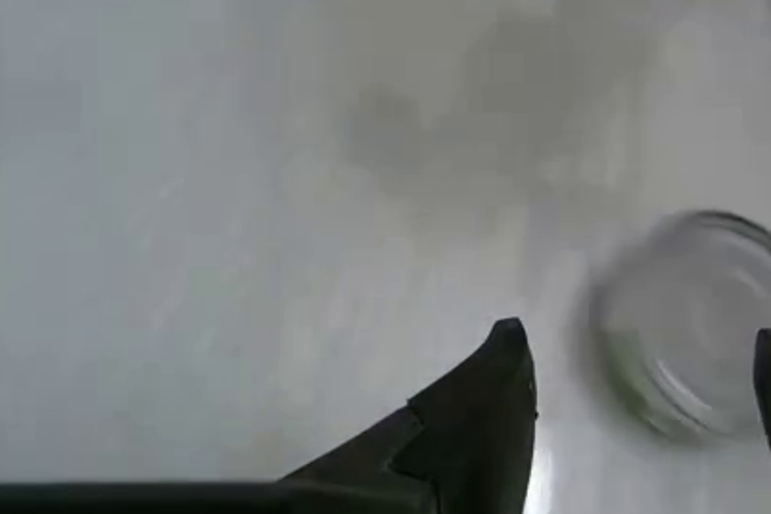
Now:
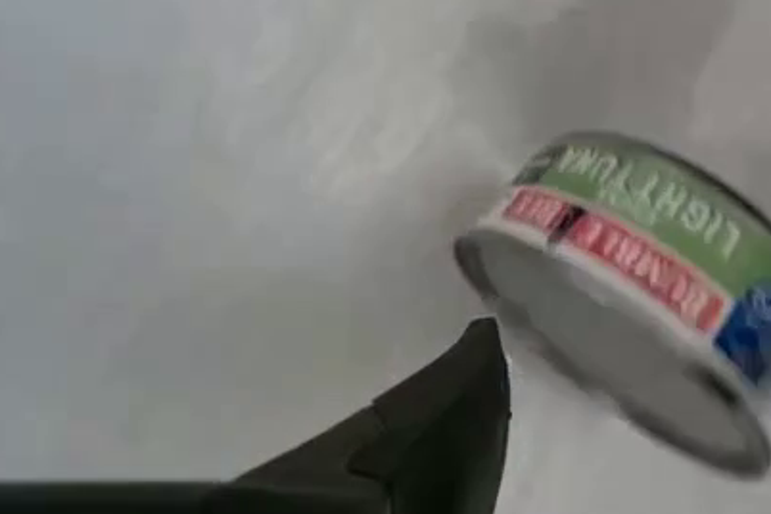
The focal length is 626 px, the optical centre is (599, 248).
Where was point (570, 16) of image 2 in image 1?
[388, 94]
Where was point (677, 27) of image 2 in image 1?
[479, 84]
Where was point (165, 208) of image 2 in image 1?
[88, 291]
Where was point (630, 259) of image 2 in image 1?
moved
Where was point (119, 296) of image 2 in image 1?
[58, 362]
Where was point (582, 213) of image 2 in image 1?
moved
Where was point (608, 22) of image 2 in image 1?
[420, 92]
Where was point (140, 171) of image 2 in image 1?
[65, 269]
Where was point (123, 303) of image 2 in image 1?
[62, 368]
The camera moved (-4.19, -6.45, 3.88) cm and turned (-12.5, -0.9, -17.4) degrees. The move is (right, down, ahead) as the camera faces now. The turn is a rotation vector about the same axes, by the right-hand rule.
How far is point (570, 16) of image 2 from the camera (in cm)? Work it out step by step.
In image 1: (388, 94)
Lens distortion: small
Without the rotation = (388, 94) rotated by (12.5, 0.9, 17.4) degrees = (462, -121)
Shift in y = -121 - 16 = -137 px
Pixels from centre = -121 - 248 = -369 px
Depth = (focal length × move down - pixels from centre × move ahead) / shift = (626 × (-6.45) - (-369) × 3.88) / (-137) = (-4037.7 - (-1431.72)) / (-137) = -2605.98 / (-137) = 19.0 cm
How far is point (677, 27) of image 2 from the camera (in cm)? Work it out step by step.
In image 1: (479, 84)
Lens distortion: small
Without the rotation = (479, 84) rotated by (12.5, 0.9, 17.4) degrees = (560, -102)
Shift in y = -102 - 27 = -129 px
Pixels from centre = -102 - 248 = -350 px
Depth = (focal length × move down - pixels from centre × move ahead) / shift = (626 × (-6.45) - (-350) × 3.88) / (-129) = (-4037.7 - (-1358)) / (-129) = -2679.7 / (-129) = 20.8 cm
